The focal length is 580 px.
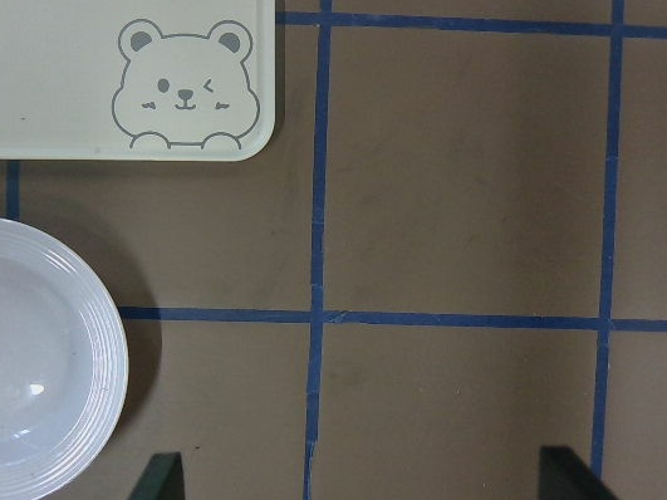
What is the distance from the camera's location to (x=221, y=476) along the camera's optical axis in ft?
1.564

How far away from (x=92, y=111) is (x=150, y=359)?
203mm

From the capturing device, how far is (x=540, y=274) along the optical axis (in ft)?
1.589

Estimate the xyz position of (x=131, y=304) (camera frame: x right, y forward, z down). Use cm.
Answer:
(-16.3, 46.6, 4.4)

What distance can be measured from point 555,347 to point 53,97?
452 mm

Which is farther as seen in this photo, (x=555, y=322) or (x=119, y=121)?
(x=555, y=322)

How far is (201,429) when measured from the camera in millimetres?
474

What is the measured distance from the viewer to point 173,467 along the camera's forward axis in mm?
138

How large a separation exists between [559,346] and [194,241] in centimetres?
31.1

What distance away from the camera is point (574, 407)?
0.492 m

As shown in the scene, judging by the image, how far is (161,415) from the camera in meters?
0.472

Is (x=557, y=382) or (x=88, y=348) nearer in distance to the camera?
(x=88, y=348)

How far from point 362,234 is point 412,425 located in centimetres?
16.3

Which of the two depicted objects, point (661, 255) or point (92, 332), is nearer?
point (92, 332)

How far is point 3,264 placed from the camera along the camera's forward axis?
1.427ft

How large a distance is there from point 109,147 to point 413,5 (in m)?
0.266

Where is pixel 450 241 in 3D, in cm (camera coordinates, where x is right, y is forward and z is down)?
(9.5, 47.9, -0.7)

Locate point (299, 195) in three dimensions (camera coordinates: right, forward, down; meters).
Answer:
(-0.027, 0.470, -0.044)

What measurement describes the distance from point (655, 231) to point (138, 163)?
42.3cm

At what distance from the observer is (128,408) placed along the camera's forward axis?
47.0 cm

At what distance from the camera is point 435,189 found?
0.476m
